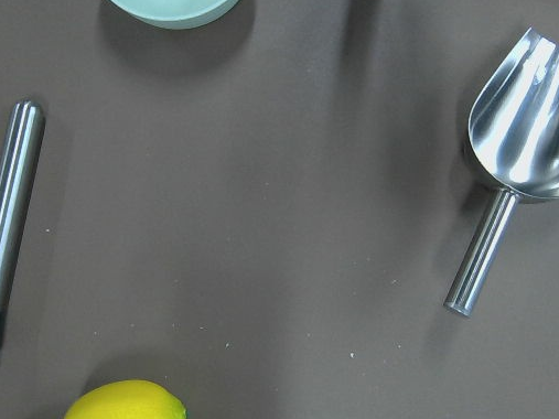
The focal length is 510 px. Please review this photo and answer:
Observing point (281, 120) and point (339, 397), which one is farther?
point (281, 120)

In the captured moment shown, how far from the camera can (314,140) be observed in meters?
0.417

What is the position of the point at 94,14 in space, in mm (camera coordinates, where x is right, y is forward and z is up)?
(-162, 439, 170)

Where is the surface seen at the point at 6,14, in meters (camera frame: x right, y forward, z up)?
(-0.241, 0.443, 0.172)

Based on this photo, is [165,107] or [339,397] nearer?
[339,397]

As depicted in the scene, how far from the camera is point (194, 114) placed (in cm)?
42.5

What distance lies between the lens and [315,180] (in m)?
0.413

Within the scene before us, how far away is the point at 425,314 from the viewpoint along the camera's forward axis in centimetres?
39.8

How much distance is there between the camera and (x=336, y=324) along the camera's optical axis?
400 millimetres

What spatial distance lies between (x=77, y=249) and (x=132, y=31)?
192mm

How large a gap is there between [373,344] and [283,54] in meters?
0.247

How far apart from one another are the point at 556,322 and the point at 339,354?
6.62 inches

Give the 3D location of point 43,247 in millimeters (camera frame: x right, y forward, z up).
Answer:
(-194, 419, -31)

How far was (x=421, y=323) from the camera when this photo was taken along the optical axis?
1.304ft

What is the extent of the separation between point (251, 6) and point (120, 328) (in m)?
0.290

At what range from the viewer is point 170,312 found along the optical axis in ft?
1.338

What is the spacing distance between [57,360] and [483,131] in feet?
1.232

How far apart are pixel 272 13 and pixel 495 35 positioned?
0.187 metres

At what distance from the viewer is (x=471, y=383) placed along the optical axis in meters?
0.390

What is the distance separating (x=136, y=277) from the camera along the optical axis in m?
0.412
